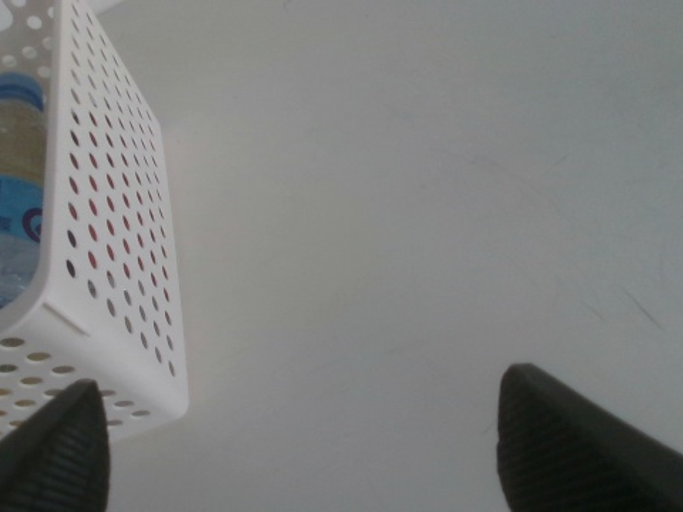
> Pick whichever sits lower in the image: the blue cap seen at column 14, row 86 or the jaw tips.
The jaw tips
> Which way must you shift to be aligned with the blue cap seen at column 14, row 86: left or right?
Left
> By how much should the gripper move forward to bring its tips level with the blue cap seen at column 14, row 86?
12.1in
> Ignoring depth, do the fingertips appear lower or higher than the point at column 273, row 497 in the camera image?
Higher
